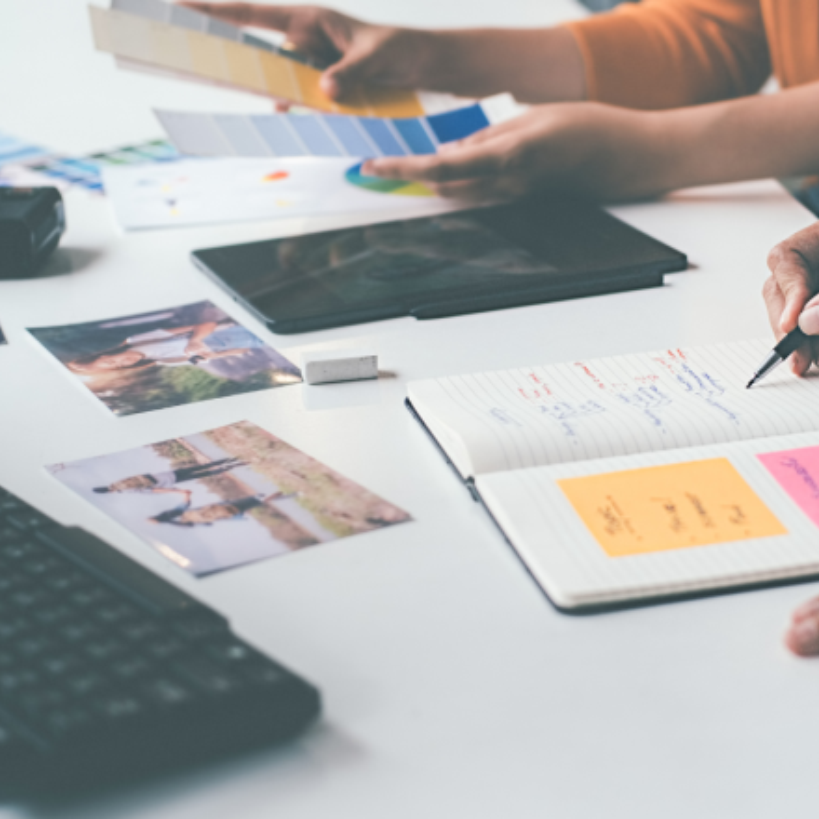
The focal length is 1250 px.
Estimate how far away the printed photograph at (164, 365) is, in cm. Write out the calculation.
Endpoints: (28, 329), (300, 381)
True size ≈ 20.0 cm
Apparent size = √((300 - 28)² + (381 - 329)²) = 277 px
Depth = focal length · true size / apparent size = 1250 · 20.0 / 277 = 90.3 cm
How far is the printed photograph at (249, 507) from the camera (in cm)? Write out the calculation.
Endpoints: (46, 466), (410, 518)
True size ≈ 21.0 cm
Apparent size = √((410 - 46)² + (518 - 466)²) = 368 px
Depth = focal length · true size / apparent size = 1250 · 21.0 / 368 = 71.3 cm
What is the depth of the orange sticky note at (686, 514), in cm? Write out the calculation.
Endpoints: (557, 481), (786, 532)
True size ≈ 12.8 cm
Apparent size = √((786 - 557)² + (532 - 481)²) = 235 px
Depth = focal length · true size / apparent size = 1250 · 12.8 / 235 = 68.1 cm
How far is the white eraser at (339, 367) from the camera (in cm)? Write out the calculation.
Endpoints: (301, 370), (377, 362)
True size ≈ 5.2 cm
Apparent size = √((377 - 301)² + (370 - 362)²) = 76 px
Depth = focal length · true size / apparent size = 1250 · 5.2 / 76 = 85.5 cm
